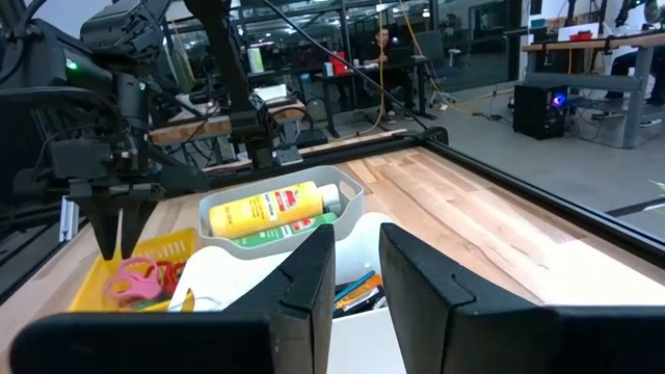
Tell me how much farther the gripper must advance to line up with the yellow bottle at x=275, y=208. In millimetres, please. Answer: 277 mm
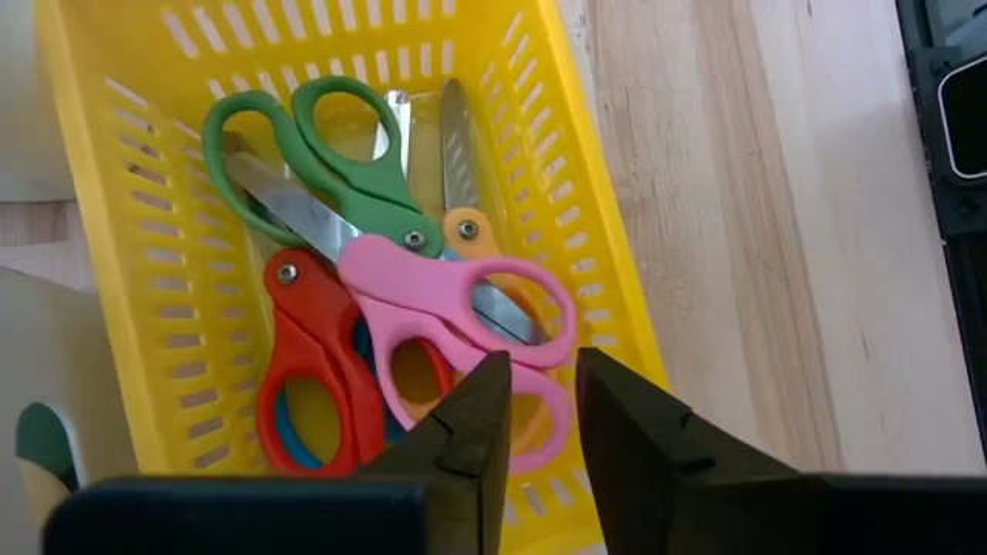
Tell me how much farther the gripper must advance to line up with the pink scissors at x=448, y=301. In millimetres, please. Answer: 28 mm
